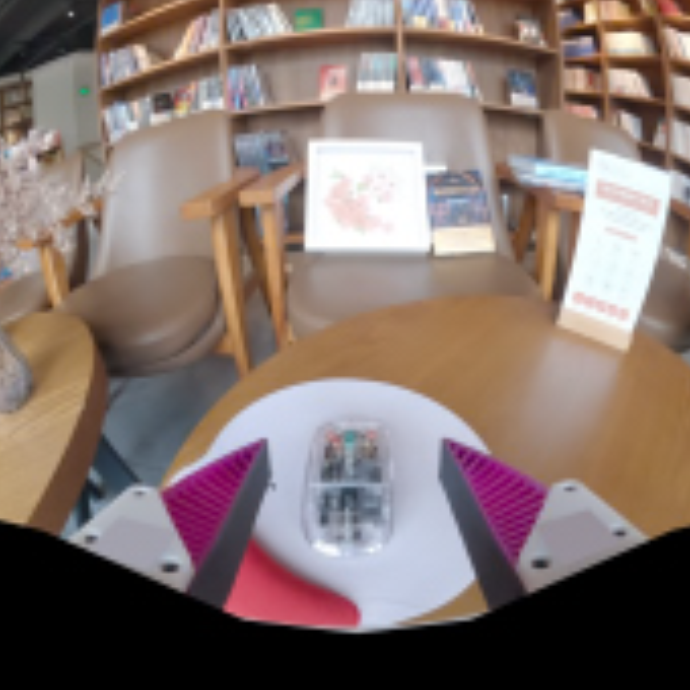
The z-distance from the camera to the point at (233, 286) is 737 mm.
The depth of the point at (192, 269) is 832 mm.
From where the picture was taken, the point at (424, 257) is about 799 mm away.
